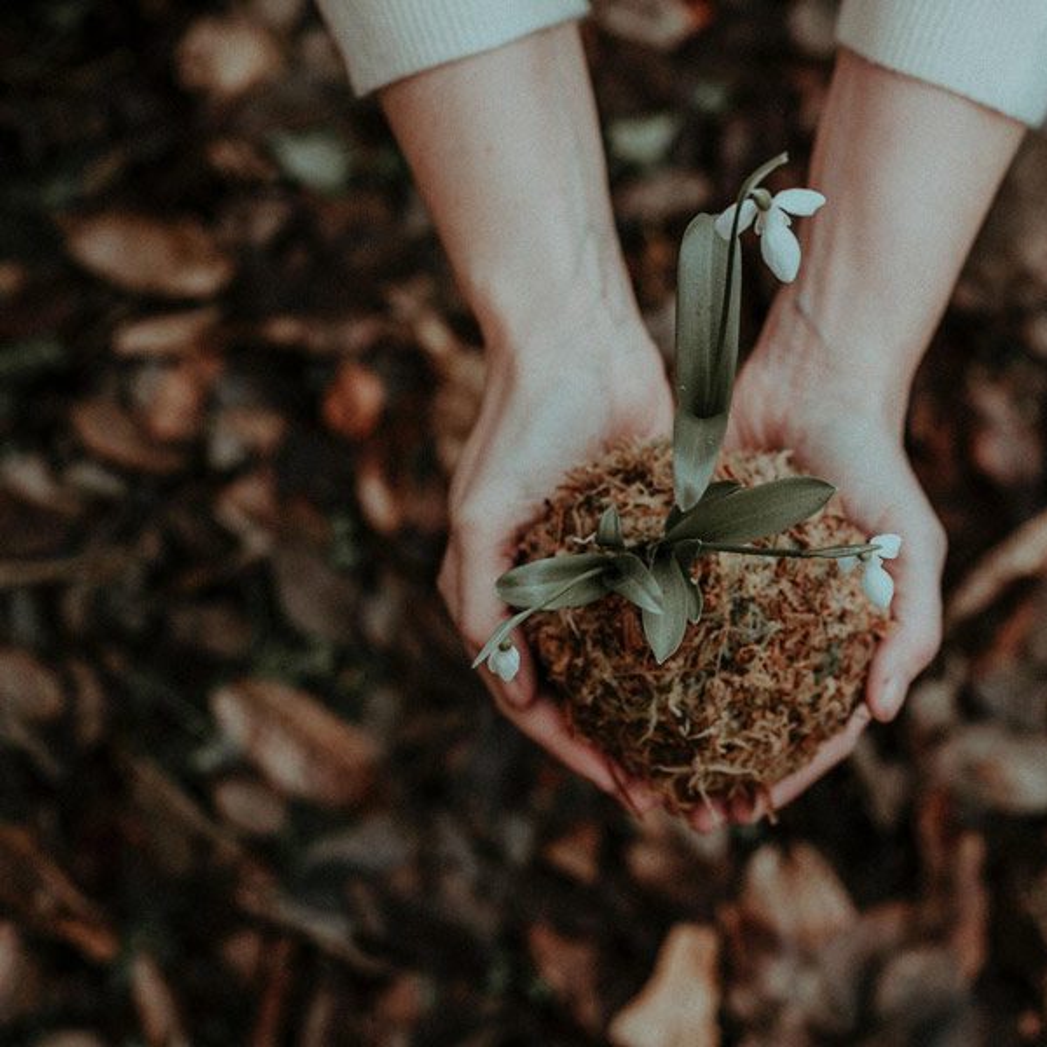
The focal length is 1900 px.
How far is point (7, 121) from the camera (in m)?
0.80
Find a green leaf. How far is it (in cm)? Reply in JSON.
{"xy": [702, 355], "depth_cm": 49.4}
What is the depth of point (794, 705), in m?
0.55
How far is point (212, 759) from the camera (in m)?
0.73
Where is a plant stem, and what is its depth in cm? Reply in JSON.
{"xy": [735, 234], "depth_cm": 47.7}
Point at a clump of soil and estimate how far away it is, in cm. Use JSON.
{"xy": [723, 660], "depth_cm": 53.4}
